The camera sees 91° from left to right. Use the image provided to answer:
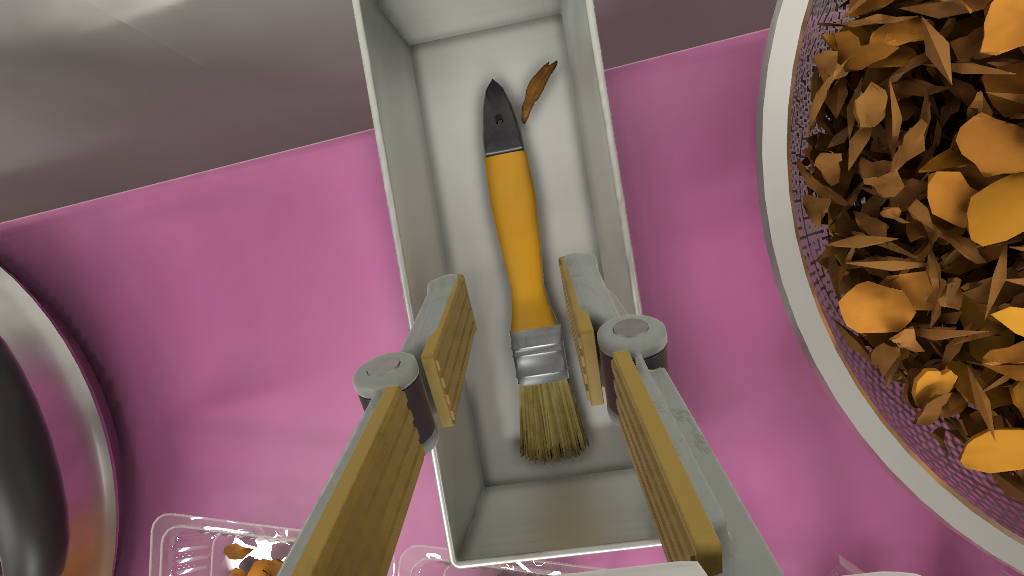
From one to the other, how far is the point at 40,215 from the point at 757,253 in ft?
1.355

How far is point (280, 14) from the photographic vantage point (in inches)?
15.68

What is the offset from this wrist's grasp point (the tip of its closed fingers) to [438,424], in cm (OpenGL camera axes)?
(-3.4, -5.2, -5.3)

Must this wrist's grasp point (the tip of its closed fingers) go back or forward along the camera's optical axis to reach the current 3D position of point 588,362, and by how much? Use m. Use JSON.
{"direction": "back", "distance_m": 0.039}

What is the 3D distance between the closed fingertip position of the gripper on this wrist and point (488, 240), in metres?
0.109

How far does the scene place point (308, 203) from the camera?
0.285 metres

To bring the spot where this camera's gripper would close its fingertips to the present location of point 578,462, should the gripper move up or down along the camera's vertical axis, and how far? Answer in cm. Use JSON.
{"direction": "down", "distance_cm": 8.6}

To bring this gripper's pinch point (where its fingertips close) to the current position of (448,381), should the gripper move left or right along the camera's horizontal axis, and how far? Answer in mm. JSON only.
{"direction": "left", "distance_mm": 20}

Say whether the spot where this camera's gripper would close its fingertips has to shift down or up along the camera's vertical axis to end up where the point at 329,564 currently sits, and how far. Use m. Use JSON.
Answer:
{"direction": "down", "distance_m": 0.035}

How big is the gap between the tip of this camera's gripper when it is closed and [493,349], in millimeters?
108

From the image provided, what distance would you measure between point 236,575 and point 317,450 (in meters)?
0.085

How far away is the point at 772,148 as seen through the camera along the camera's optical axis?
0.171m

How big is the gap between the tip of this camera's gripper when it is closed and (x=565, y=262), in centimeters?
2.6

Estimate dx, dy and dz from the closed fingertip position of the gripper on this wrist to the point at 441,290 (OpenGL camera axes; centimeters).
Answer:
(-2.5, 0.9, 0.0)

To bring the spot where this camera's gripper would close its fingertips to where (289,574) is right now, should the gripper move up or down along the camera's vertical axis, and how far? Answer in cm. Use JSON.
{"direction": "down", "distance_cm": 3.5}

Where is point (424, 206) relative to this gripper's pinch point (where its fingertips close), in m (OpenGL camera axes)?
(-0.046, 0.051, -0.082)

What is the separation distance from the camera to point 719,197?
0.266 m

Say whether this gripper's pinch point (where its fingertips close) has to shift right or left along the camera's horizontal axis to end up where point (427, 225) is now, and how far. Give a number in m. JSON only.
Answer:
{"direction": "left", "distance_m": 0.044}

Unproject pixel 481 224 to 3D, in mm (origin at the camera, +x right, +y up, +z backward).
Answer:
(-17, 35, -274)

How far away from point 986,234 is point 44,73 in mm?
604
